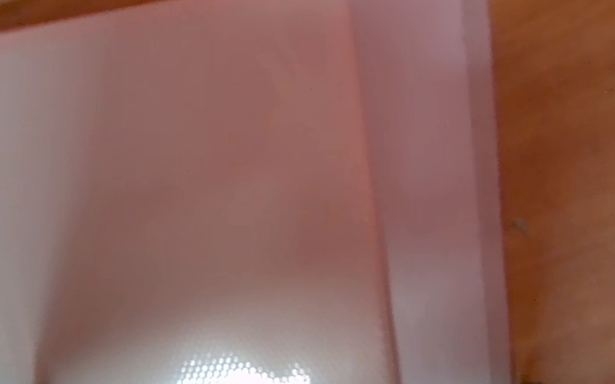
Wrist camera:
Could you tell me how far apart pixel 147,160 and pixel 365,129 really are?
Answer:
4.1 centimeters
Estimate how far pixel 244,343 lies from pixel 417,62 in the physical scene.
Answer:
6.1 centimeters
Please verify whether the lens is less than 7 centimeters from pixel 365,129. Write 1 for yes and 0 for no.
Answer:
0
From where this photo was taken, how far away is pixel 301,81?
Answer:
8.6 centimeters
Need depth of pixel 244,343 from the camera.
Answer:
10.1 centimeters
